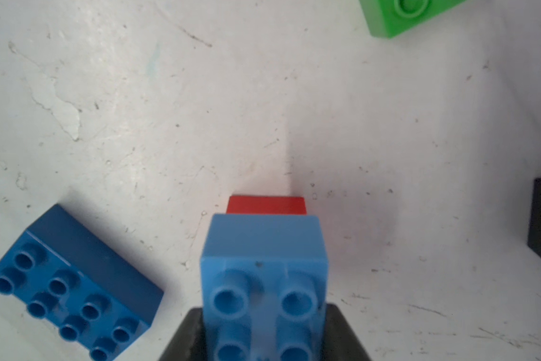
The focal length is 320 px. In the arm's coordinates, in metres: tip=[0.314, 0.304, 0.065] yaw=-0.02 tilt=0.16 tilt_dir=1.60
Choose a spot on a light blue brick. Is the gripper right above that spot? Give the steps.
Light blue brick: pixel (263, 308)
Going straight down, the gripper lands at: (261, 325)
Gap right in the picture: about 0.001 m
Gap up in the picture: about 0.019 m
Picture right, in the arm's axes = (cos(yaw), sin(yaw)) = (cos(-0.02), sin(-0.02)) = (1.000, -0.020)
Picture up, in the arm's axes = (-sin(yaw), cos(yaw)) = (0.020, 1.000)
Move = gap right * picture right + gap up * picture up = 0.001 * (1.000, -0.020) + 0.019 * (0.020, 1.000) = (0.001, 0.019) m
Target = tip + move = (0.314, 0.304) + (0.001, 0.019) = (0.315, 0.323) m
Length of the move = sqrt(0.001^2 + 0.019^2) = 0.019 m
Lined up (within 0.02 m)? 0.019 < 0.02, so yes
